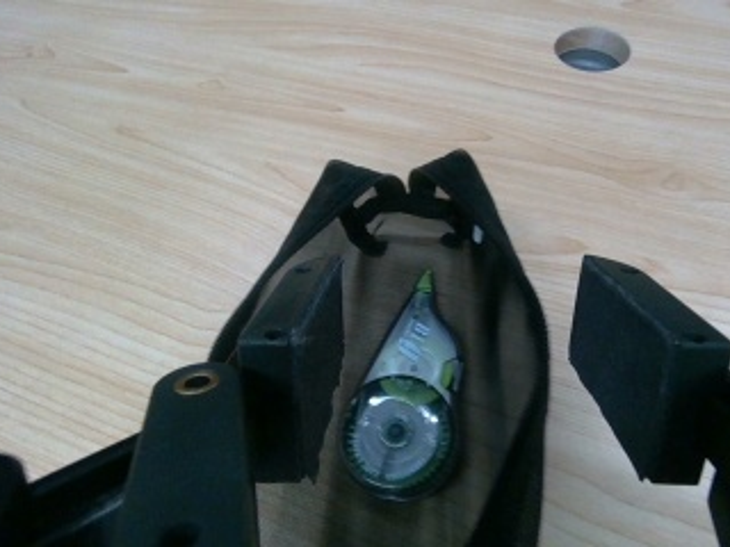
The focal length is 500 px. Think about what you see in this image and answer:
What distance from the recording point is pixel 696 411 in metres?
0.07

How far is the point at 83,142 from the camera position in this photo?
34.3 centimetres

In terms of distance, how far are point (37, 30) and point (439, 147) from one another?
0.36 meters

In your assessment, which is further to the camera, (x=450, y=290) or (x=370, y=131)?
(x=370, y=131)

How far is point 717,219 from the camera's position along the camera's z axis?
239 millimetres

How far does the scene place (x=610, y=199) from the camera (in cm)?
25.6

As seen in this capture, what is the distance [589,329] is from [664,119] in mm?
253

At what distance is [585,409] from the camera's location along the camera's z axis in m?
0.20

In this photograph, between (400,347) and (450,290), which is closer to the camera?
(400,347)

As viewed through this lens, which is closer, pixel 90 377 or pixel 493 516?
pixel 493 516

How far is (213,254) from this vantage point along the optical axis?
0.907 feet

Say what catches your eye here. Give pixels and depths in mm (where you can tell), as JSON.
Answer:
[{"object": "correction tape roller", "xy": [404, 399], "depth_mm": 200}, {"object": "pale wood-grain counter", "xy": [99, 172], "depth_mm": 326}, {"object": "soft black fabric pouch", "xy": [521, 343]}]

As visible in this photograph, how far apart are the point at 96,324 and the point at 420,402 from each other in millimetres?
172

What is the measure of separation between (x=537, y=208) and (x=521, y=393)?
4.09 inches

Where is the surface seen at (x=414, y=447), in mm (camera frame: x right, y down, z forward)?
(19, 68, 191)

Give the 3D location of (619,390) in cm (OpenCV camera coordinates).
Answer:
(4.4, 2.0, 8.2)

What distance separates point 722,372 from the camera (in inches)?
2.63

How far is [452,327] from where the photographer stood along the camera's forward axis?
23.2cm
